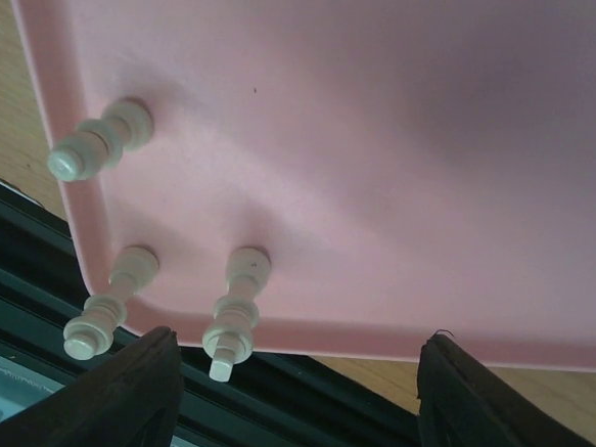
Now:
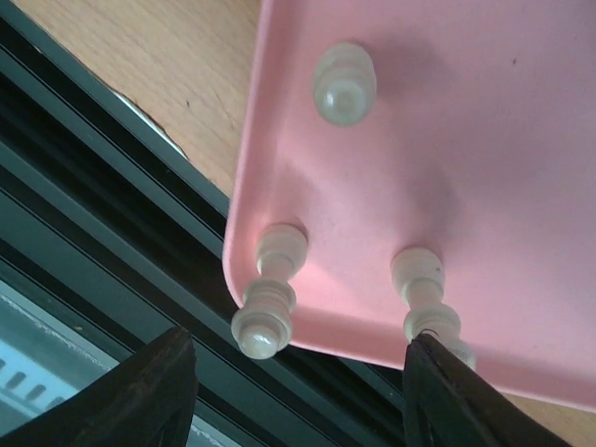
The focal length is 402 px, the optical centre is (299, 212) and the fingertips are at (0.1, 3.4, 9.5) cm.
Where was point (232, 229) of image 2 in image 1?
[82, 259]
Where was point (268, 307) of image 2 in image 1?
[89, 319]
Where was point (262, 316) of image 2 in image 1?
[81, 327]
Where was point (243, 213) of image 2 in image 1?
[89, 244]
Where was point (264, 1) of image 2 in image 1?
[34, 87]
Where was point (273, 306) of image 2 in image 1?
[94, 318]
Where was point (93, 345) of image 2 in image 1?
[27, 369]
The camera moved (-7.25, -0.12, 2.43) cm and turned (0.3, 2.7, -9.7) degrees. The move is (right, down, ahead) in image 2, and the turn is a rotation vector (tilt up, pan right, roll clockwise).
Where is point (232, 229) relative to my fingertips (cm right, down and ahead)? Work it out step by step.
Same point in image 1: (82, 259)
Lens distortion: small
With the camera's turn undone = (82, 259) rotated by (-0.3, -2.7, 9.7) degrees = (52, 223)
Disparity in x = 52 - 232 = -180 px
Pixels from centre = 52 - 299 = -247 px
Depth = (focal length * move right - pixels from centre * move ahead) / disparity = (402 * (-7.25) - (-247) * 2.43) / (-180) = (-2914.5 - (-600.21)) / (-180) = -2314.29 / (-180) = 12.9 cm
Right of the camera = (x - centre x) * depth / focal length = (232 - 299) * 12.9 / 402 = -2.2 cm
Down from the camera = (y - centre y) * depth / focal length = (229 - 212) * 12.9 / 402 = 0.5 cm
Offset = (right, down, depth) - fingertips = (-2.2, 0.5, 12.9) - (0.1, 3.4, 9.5) = (-2.3, -2.9, 3.4) cm
Is that point where the fingertips would close? no
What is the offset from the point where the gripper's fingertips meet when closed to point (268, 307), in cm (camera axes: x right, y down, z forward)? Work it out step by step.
Same point in image 1: (89, 319)
Lens distortion: small
With the camera's turn undone = (89, 319) rotated by (-0.3, -2.7, 9.7) degrees = (48, 285)
Disparity in x = 48 - 268 = -220 px
Pixels from centre = 48 - 299 = -251 px
Depth = (focal length * move right - pixels from centre * move ahead) / disparity = (402 * (-7.25) - (-251) * 2.43) / (-220) = (-2914.5 - (-609.93)) / (-220) = -2304.57 / (-220) = 10.5 cm
Right of the camera = (x - centre x) * depth / focal length = (268 - 299) * 10.5 / 402 = -0.8 cm
Down from the camera = (y - centre y) * depth / focal length = (307 - 212) * 10.5 / 402 = 2.5 cm
Offset = (right, down, depth) - fingertips = (-0.8, 2.5, 10.5) - (0.1, 3.4, 9.5) = (-0.9, -0.9, 1.0) cm
Is that point where the fingertips would close? maybe
